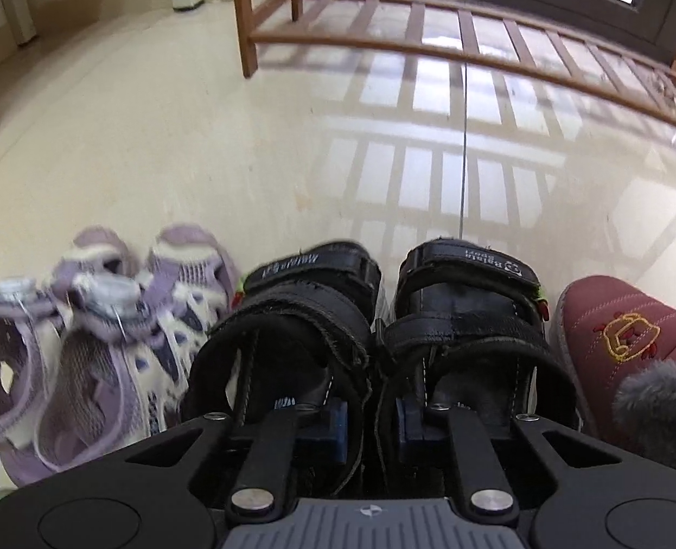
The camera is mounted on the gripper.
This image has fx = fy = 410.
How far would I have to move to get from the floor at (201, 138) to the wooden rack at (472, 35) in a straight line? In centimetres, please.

36.1cm

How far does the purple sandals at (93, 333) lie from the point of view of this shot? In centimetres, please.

19.0cm

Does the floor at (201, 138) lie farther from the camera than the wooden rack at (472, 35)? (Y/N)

N

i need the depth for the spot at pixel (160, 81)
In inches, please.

18.8in

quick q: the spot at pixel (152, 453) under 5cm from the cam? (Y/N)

N

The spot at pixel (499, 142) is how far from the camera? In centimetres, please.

38.2cm

